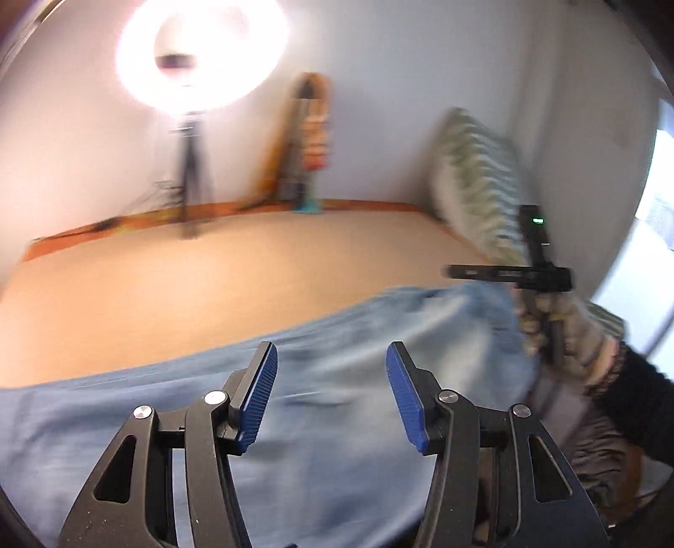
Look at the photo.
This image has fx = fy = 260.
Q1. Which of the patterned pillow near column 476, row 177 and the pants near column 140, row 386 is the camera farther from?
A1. As for the patterned pillow near column 476, row 177 and the pants near column 140, row 386, the farther away is the patterned pillow.

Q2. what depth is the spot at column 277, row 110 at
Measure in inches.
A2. From the look of it, the spot at column 277, row 110 is 17.8 in from the camera.

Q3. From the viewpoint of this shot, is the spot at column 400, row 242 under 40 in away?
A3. yes

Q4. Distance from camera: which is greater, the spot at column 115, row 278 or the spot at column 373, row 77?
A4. Between the spot at column 115, row 278 and the spot at column 373, row 77, the object deeper in the scene is the spot at column 373, row 77.

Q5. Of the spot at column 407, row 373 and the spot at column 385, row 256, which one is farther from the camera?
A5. Of the spot at column 385, row 256 and the spot at column 407, row 373, the more distant from the viewpoint is the spot at column 385, row 256.

